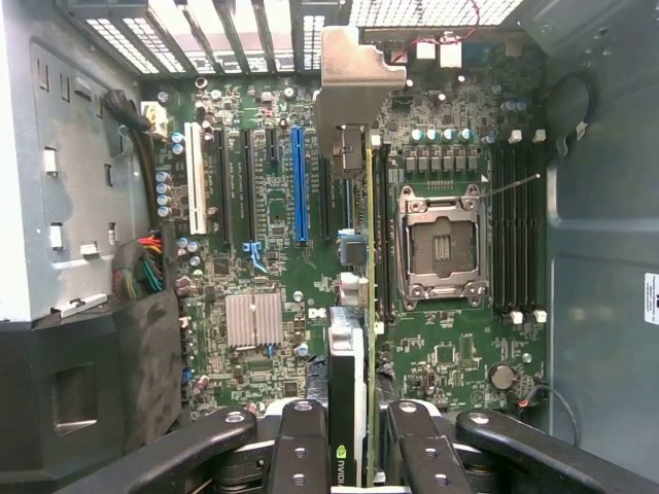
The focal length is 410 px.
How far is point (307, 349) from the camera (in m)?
0.339
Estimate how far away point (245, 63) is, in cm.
30.0
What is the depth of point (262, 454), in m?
0.095
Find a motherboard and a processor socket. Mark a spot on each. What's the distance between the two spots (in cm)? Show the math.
Motherboard: pixel (271, 231), depth ≈ 33.2 cm
Processor socket: pixel (440, 232), depth ≈ 33.6 cm
Offset in the image plane ≈ 13.9 cm
Depth offset = 33.6 - 33.2 = 0.4 cm
Straight-line distance = √(offset in the image plane² + depth offset²) = √(13.9² + 0.4²) = 13.9 cm
